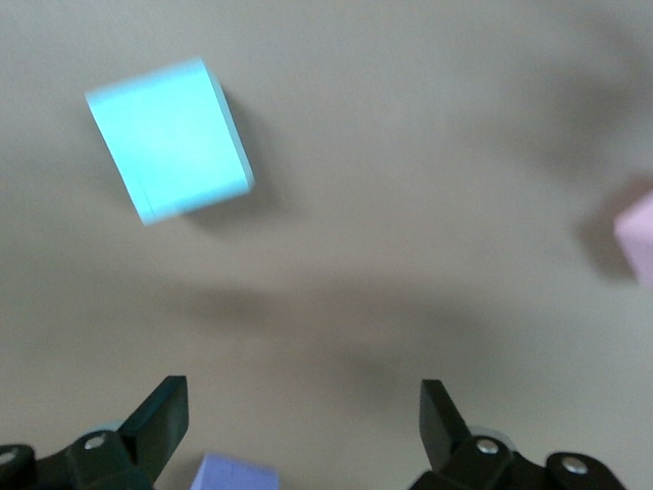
Of the spot at (x=511, y=399) and the light blue block located at (x=167, y=138), the one nearer the lens is the light blue block located at (x=167, y=138).
Looking through the camera, the spot at (x=166, y=154) is about 19.4 cm away.
Comparing the spot at (x=104, y=457) with the spot at (x=17, y=145), the object at greater depth is the spot at (x=17, y=145).
From where the picture was taken, the spot at (x=254, y=329) is about 28.3 cm away.
